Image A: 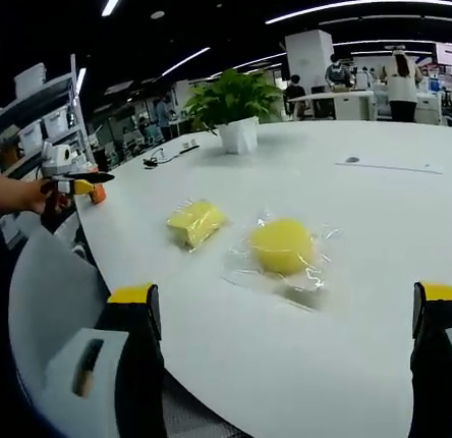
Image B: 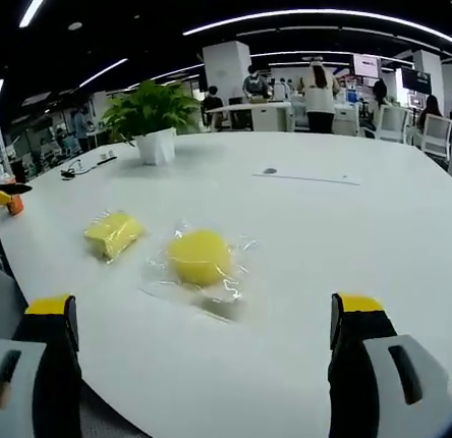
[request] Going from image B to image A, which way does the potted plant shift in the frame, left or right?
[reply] Right.
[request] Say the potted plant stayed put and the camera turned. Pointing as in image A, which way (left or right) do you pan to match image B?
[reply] Right.
